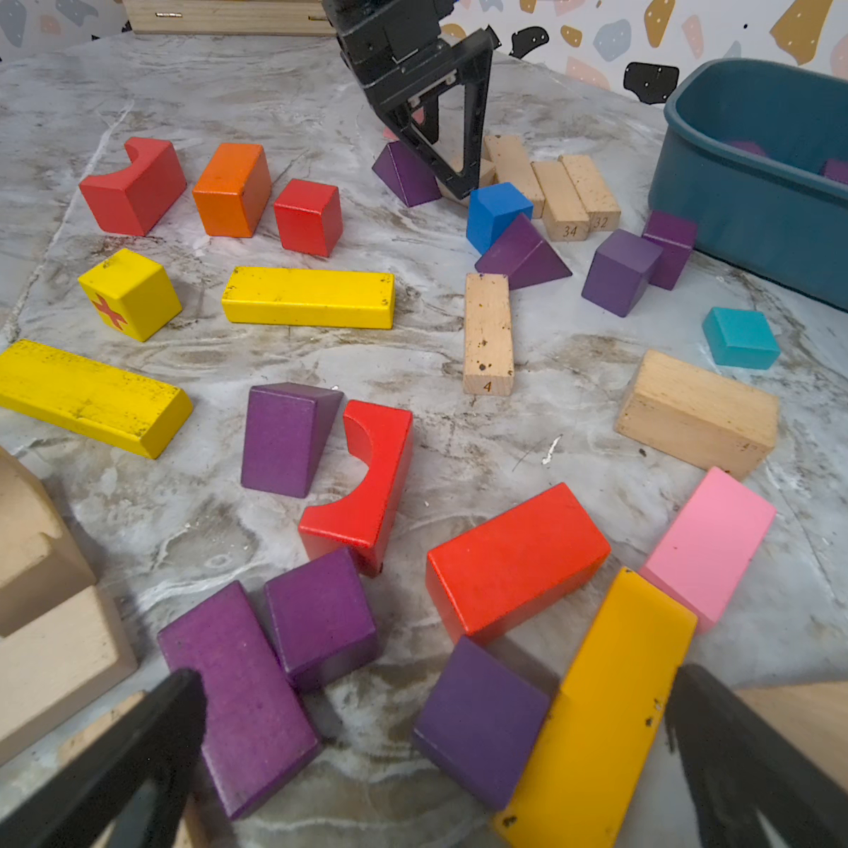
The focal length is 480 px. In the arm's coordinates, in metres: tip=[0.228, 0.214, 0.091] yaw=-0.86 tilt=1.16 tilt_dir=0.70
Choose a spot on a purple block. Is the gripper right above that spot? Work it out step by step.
Purple block: at (263, 743)
Where the gripper would land: (437, 734)
Error right in the picture ~ -0.050 m
Error up in the picture ~ -0.001 m
Picture right, in the arm's axes = (cos(yaw), sin(yaw)) = (cos(-0.86), sin(-0.86)) = (0.652, -0.758)
Picture up, in the arm's axes = (-sin(yaw), cos(yaw)) = (0.758, 0.652)
Move = error right * picture right + error up * picture up = -0.050 * (0.652, -0.758) + (-0.001) * (0.758, 0.652) = (-0.033, 0.037) m
Goal = tip + move = (0.228, 0.214) + (-0.033, 0.037) = (0.195, 0.251) m
Distance to move = sqrt((-0.033)**2 + 0.037**2) = 0.050 m
Lined up (within 0.02 m)? 0.050 >= 0.02, so no
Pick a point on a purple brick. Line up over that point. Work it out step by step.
Purple brick: at (484, 714)
Where the gripper would land: (437, 734)
Error right in the picture ~ 0.013 m
Error up in the picture ~ 0.005 m
Picture right, in the arm's axes = (cos(yaw), sin(yaw)) = (cos(-0.86), sin(-0.86)) = (0.652, -0.758)
Picture up, in the arm's axes = (-sin(yaw), cos(yaw)) = (0.758, 0.652)
Move = error right * picture right + error up * picture up = 0.013 * (0.652, -0.758) + 0.005 * (0.758, 0.652) = (0.012, -0.007) m
Goal = tip + move = (0.228, 0.214) + (0.012, -0.007) = (0.240, 0.207) m
Distance to move = sqrt(0.012**2 + (-0.007)**2) = 0.014 m
Lined up before the move (within 0.02 m)? 0.014 < 0.02, so yes
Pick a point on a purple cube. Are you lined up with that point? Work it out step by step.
Purple cube: at (626, 260)
Where the gripper would land: (437, 734)
Error right in the picture ~ 0.103 m
Error up in the picture ~ 0.211 m
Picture right, in the arm's axes = (cos(yaw), sin(yaw)) = (cos(-0.86), sin(-0.86)) = (0.652, -0.758)
Picture up, in the arm's axes = (-sin(yaw), cos(yaw)) = (0.758, 0.652)
Move = error right * picture right + error up * picture up = 0.103 * (0.652, -0.758) + 0.211 * (0.758, 0.652) = (0.227, 0.059) m
Goal = tip + move = (0.228, 0.214) + (0.227, 0.059) = (0.455, 0.273) m
Distance to move = sqrt(0.227**2 + 0.059**2) = 0.235 m
Lined up (within 0.02 m)? 0.235 >= 0.02, so no
